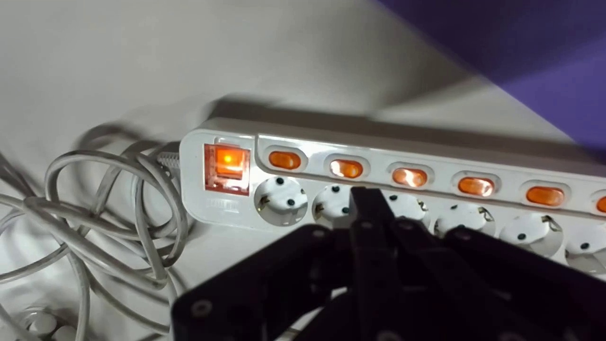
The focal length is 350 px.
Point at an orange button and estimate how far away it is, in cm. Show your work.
Location: (546, 195)
Edges: (526, 194), (564, 197)
Size in pixels = sqrt((564 - 526)^2 + (197 - 194)^2) = 38 px
Physical size: about 2.3 cm
Depth = focal length * physical size / size in pixels = 350 * 2.3 / 38 = 21.2 cm
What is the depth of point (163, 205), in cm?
31.1
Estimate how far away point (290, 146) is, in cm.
23.4
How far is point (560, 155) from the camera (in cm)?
25.0
